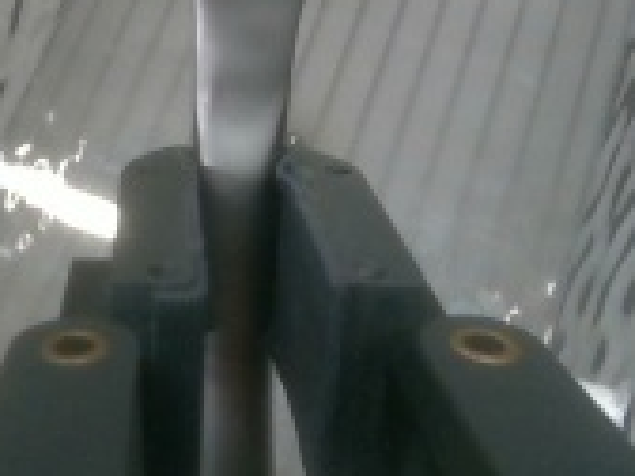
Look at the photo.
- Tell me the distance from the viewpoint to pixel (156, 451).
Options: 0.051 meters | 0.074 meters
- 0.074 meters
- How far away does pixel (481, 255) sit from the point where this was shot?
Options: 0.217 meters | 0.349 meters
- 0.217 meters
- camera to pixel (236, 66) distance pls
Options: 0.053 meters | 0.084 meters
- 0.084 meters
- Pixel (531, 107) and pixel (217, 13): which of them is farther from the lens?
Options: pixel (217, 13) | pixel (531, 107)
- pixel (531, 107)
